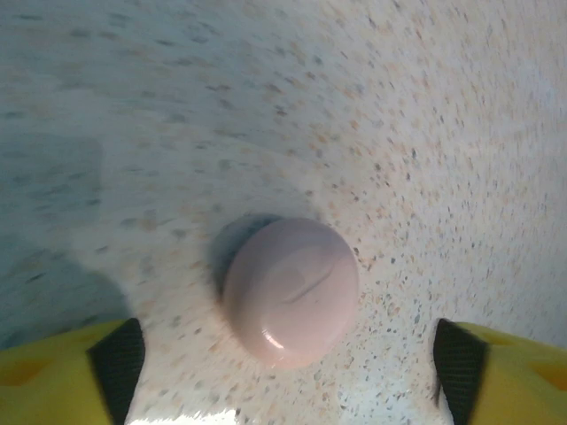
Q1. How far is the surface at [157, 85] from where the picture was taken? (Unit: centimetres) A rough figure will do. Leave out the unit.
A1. 10

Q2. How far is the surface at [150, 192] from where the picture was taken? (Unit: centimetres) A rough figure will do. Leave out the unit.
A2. 10

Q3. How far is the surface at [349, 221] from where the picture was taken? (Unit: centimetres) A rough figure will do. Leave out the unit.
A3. 14

